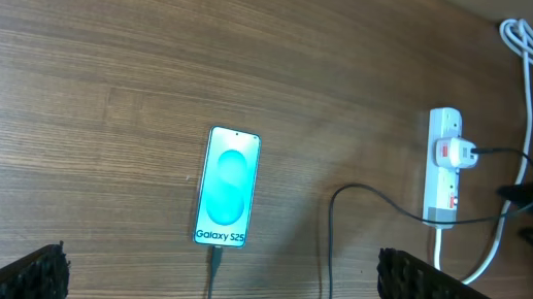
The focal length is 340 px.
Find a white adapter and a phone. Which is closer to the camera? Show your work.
White adapter: pixel (450, 156), depth ≈ 53.1 cm
Phone: pixel (234, 145), depth ≈ 42.5 cm
Comparison: 42.5 < 53.1
Closer to the camera: phone
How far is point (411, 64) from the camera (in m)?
0.576
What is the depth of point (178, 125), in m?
0.407
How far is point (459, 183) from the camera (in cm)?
61.3
